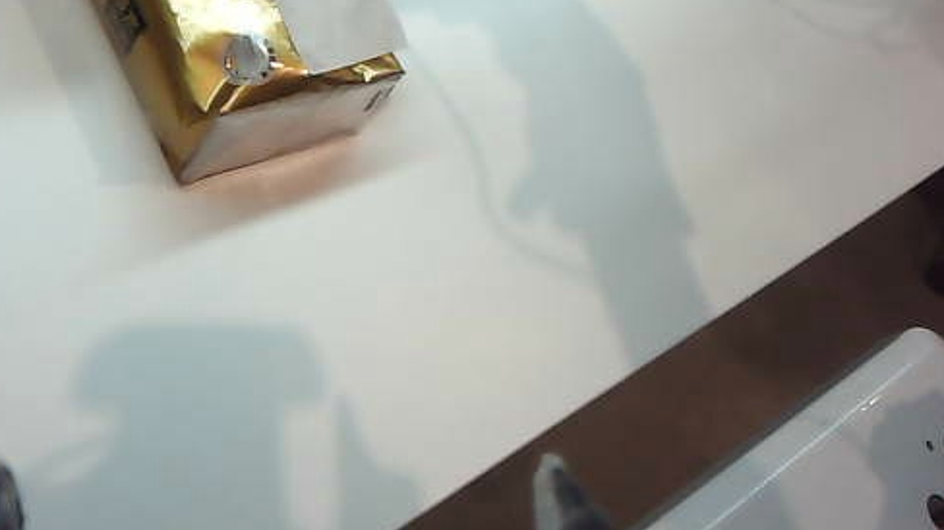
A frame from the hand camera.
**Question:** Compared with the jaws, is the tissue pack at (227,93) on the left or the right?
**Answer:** left

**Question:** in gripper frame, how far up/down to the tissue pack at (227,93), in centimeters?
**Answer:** down: 6.8

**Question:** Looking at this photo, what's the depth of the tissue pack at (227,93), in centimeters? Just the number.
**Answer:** 34.3

